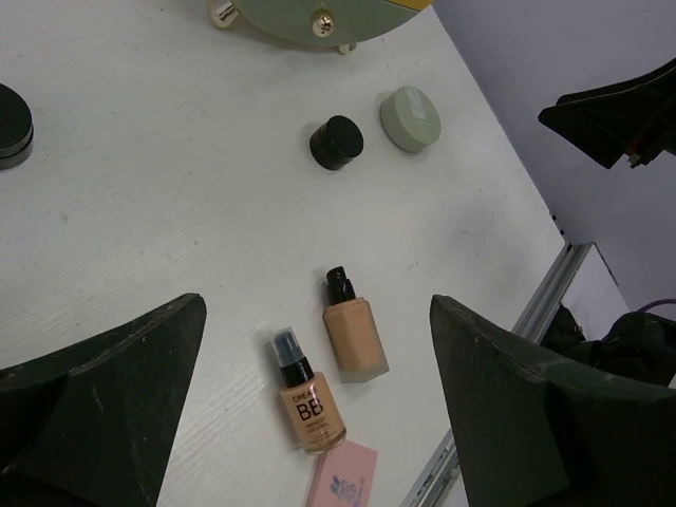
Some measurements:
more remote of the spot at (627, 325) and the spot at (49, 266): The spot at (627, 325).
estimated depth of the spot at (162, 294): 300 mm.
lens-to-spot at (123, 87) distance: 323 mm.
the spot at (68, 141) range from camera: 290 mm.
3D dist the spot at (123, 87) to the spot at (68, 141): 65 mm.
